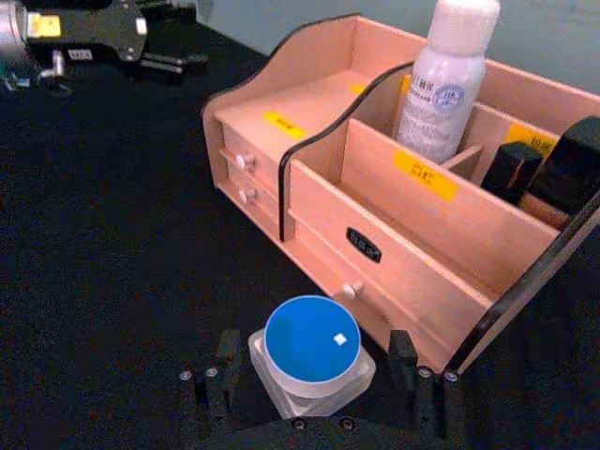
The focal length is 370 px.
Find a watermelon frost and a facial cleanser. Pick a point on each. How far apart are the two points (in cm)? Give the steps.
Watermelon frost: pixel (311, 346), depth ≈ 20.1 cm
Facial cleanser: pixel (445, 79), depth ≈ 22.4 cm
Gap across the image ≈ 17.6 cm
Depth gap = 22.4 - 20.1 = 2.3 cm
Total distance = √(gap across the image² + depth gap²) = √(17.6² + 2.3²) = 17.7 cm
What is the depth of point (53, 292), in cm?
29.0
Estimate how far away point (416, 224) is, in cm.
27.1
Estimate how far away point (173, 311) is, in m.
0.28
